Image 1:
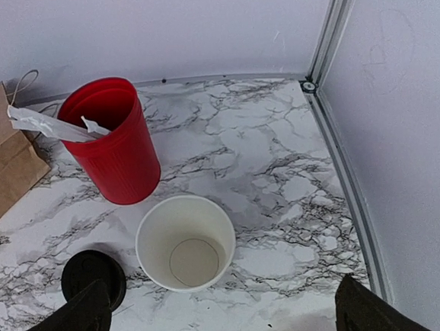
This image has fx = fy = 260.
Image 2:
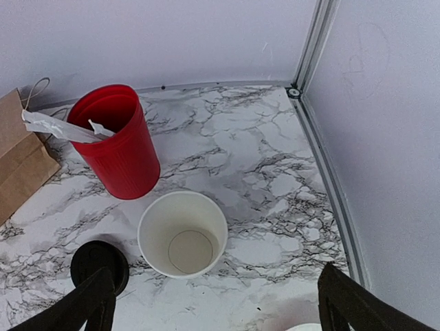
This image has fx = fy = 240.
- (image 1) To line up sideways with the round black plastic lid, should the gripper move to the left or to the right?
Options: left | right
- left
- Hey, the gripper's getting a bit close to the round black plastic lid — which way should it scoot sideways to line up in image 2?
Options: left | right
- left
